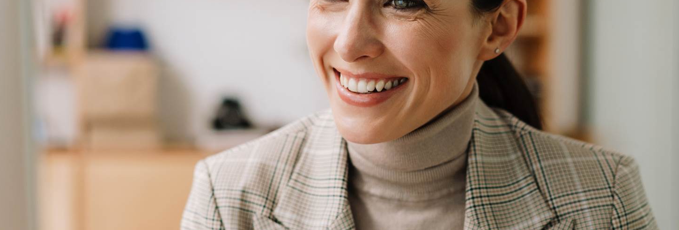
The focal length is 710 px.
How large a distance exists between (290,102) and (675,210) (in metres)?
1.83

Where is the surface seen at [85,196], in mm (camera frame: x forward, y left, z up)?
(3066, 1100, -353)

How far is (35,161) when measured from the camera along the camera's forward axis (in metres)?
0.78

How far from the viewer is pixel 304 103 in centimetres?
363

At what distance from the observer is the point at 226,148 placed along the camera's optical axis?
3.19 meters

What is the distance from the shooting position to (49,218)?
10.3ft

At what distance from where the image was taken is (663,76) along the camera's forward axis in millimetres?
2769

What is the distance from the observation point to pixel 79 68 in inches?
123

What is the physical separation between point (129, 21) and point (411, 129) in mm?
2761

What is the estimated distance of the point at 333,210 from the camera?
106cm

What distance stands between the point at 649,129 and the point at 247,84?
187 centimetres

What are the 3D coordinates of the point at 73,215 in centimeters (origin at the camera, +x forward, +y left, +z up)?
(309, 116, -44)

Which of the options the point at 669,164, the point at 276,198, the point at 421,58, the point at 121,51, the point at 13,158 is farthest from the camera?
the point at 121,51

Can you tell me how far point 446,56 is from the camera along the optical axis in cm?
94

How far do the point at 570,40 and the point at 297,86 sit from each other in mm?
1347

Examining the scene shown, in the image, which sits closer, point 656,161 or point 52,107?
point 656,161

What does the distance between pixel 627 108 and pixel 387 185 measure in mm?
2338

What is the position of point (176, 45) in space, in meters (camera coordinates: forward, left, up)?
(3.52, 0.81, 0.34)

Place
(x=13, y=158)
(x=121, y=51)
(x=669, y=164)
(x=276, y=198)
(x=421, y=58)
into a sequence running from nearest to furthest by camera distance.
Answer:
(x=13, y=158) < (x=421, y=58) < (x=276, y=198) < (x=669, y=164) < (x=121, y=51)

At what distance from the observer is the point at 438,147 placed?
1.05m

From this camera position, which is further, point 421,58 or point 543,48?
point 543,48

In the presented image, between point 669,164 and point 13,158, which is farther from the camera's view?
point 669,164

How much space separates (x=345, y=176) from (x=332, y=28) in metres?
0.25
